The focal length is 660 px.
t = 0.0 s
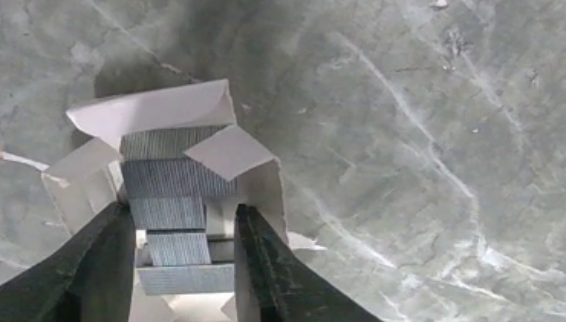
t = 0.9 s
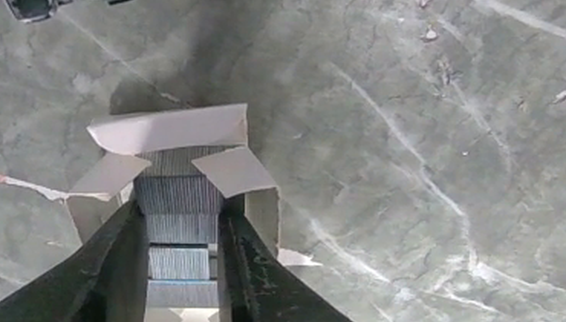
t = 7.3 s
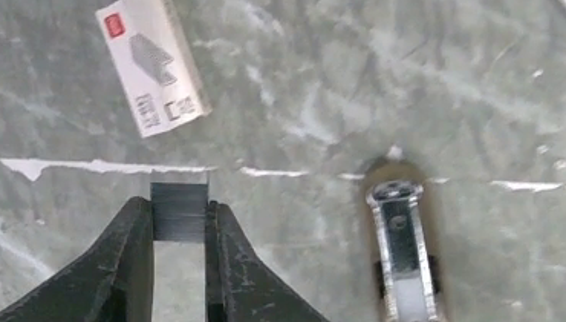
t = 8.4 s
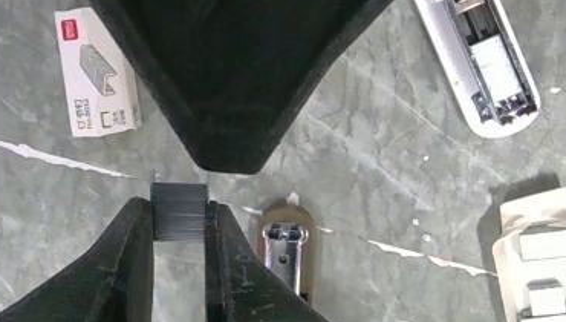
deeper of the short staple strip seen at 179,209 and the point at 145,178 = point at 145,178
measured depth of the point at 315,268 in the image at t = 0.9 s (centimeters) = 17.1
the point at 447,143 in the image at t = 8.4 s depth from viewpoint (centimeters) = 29.3
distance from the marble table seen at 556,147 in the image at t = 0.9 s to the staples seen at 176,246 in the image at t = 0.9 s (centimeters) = 8.3
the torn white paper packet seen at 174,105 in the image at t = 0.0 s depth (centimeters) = 12.5
